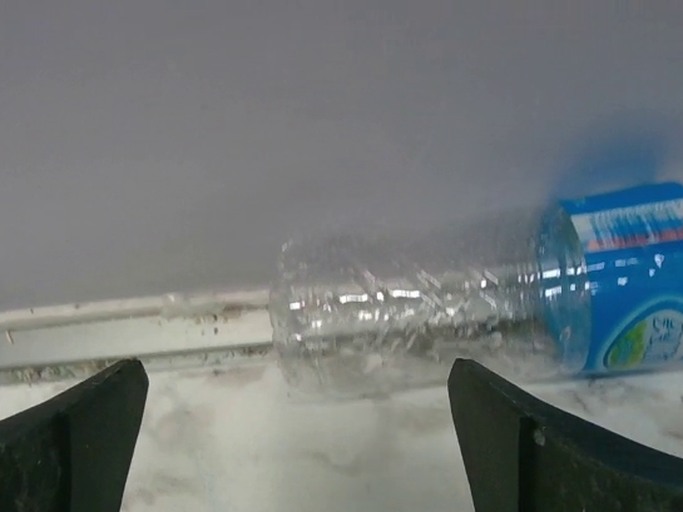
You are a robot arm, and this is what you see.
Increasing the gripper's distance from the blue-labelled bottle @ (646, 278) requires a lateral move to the left.
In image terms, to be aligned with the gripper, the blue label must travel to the left.
